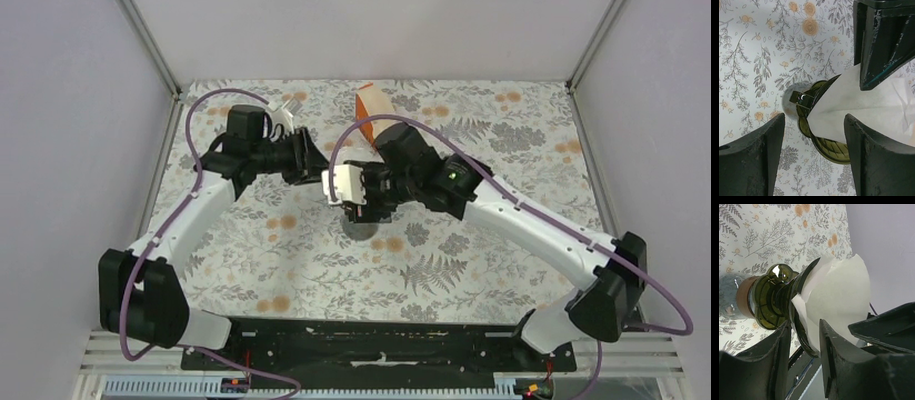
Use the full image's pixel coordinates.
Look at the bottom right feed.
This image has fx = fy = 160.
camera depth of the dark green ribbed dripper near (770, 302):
20.3 cm.
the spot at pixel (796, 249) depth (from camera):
43.3 cm.
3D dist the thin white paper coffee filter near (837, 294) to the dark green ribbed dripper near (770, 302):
8.9 cm.
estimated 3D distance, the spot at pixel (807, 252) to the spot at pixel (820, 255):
6.9 cm.
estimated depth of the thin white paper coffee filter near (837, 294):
16.6 cm.
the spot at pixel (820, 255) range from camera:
52.9 cm.
